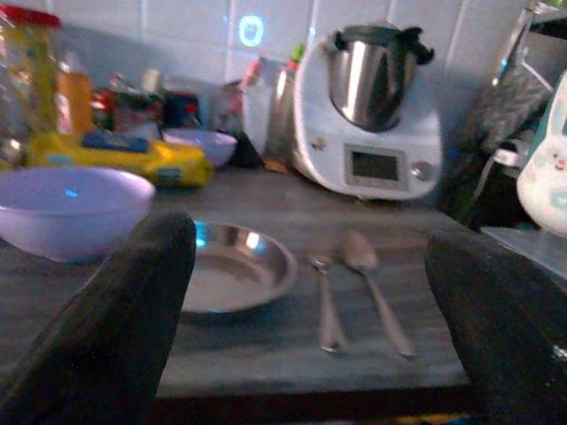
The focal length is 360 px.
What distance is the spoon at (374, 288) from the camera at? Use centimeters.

35.6 cm

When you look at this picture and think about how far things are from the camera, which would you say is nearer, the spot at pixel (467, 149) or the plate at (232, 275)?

the plate at (232, 275)

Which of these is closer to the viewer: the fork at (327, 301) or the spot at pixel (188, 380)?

the spot at pixel (188, 380)

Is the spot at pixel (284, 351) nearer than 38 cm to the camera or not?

yes

